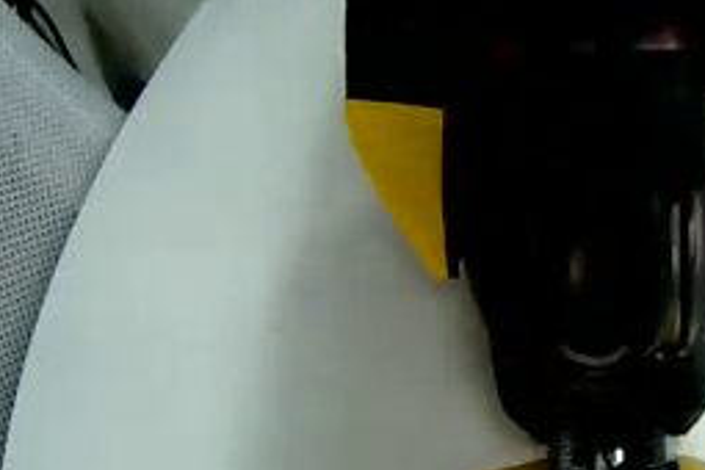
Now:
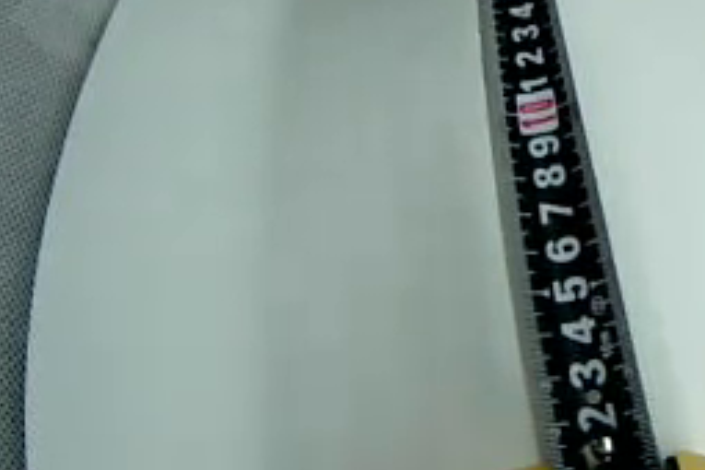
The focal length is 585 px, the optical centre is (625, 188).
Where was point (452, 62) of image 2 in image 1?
out of view
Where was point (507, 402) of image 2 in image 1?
out of view
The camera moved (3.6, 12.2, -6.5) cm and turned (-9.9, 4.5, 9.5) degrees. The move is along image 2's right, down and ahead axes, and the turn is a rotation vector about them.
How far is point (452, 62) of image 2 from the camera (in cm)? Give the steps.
Match in image 1: out of view, so can't triangulate
Estimated depth ≈ 18.2 cm
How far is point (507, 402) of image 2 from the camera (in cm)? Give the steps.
Match in image 1: out of view, so can't triangulate
Estimated depth ≈ 13.5 cm
